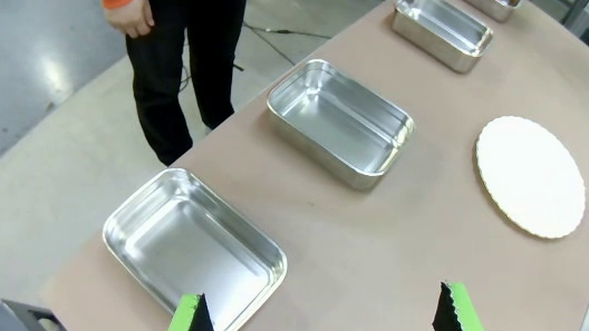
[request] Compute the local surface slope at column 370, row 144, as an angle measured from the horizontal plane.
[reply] about 3°
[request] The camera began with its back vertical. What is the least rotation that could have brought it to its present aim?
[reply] about 58°
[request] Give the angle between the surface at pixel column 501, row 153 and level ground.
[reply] about 4°
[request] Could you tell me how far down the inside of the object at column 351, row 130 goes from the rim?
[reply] about 5.1 cm
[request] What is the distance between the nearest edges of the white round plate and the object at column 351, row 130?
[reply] about 12.1 cm
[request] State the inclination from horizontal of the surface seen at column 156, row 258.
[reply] about 2°
